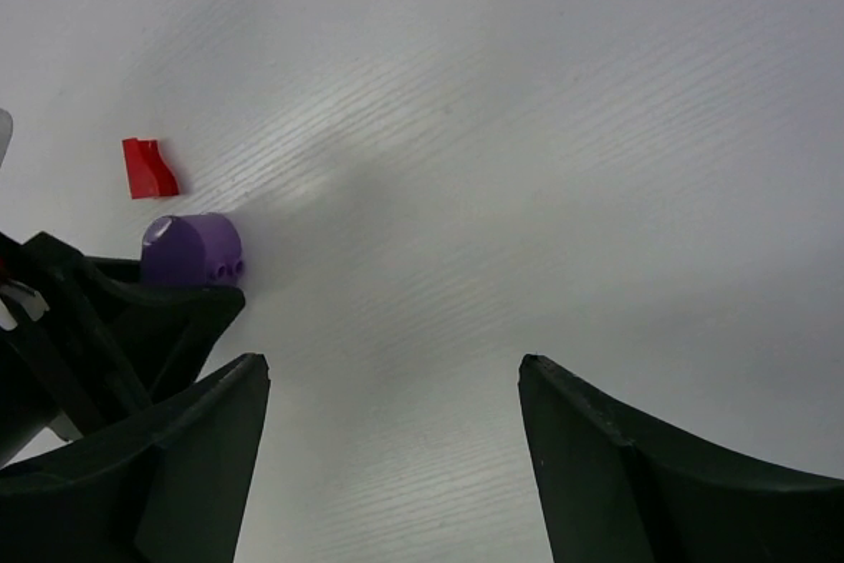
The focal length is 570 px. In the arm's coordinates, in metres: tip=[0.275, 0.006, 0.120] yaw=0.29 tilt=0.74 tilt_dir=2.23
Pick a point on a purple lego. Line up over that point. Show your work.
Purple lego: pixel (197, 248)
Where the gripper would land: (477, 289)
Offset right in the picture ≈ -0.129 m
Offset up in the picture ≈ 0.020 m
Picture right, in the arm's axes = (cos(yaw), sin(yaw)) = (cos(0.29), sin(0.29)) = (0.958, 0.286)
Picture up, in the arm's axes = (-sin(yaw), cos(yaw)) = (-0.286, 0.958)
Move = offset right × picture right + offset up × picture up = -0.129 × (0.958, 0.286) + 0.020 × (-0.286, 0.958) = (-0.129, -0.018) m
New position = tip + move = (0.275, 0.006) + (-0.129, -0.018) = (0.146, -0.012) m
Distance to move = √((-0.129)² + (-0.018)²) = 0.130 m
Lined up before the move (within 0.02 m)? 0.130 ≥ 0.02, so no
